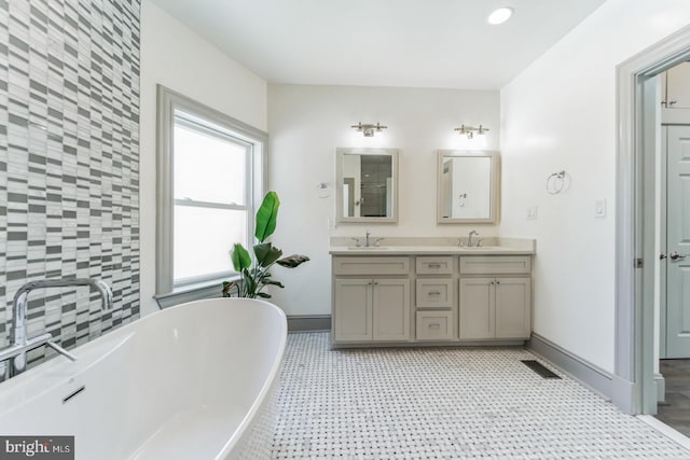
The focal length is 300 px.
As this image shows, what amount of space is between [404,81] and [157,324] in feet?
9.57

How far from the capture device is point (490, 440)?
5.03 feet

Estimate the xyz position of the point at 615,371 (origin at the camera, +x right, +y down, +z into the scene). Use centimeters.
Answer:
(166, 87, 183)

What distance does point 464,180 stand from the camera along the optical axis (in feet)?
10.4

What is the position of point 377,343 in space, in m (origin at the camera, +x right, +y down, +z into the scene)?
(0.29, 1.00, 2.64)

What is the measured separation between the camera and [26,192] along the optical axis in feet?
4.03

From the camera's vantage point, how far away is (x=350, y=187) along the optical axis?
10.2 ft

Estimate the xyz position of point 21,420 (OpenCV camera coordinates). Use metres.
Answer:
(-0.98, 0.57, 0.90)

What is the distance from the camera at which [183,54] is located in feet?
7.22

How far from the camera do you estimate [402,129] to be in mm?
3141

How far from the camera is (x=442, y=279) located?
2.66 metres

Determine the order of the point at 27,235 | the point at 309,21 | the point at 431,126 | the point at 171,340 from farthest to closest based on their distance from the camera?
the point at 431,126 > the point at 309,21 > the point at 171,340 > the point at 27,235

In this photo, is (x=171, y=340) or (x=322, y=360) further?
(x=322, y=360)

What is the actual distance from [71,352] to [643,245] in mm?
2865

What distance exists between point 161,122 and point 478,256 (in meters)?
2.70

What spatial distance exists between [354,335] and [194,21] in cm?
272

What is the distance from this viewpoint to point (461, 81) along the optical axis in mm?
2986

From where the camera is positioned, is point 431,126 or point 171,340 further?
point 431,126

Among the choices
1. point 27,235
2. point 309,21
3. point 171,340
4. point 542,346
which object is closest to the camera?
point 27,235

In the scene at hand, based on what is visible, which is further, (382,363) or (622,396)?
(382,363)

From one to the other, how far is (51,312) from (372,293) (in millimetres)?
2021

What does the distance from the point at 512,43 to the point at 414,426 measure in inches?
111

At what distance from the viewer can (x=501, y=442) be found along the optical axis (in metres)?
1.52
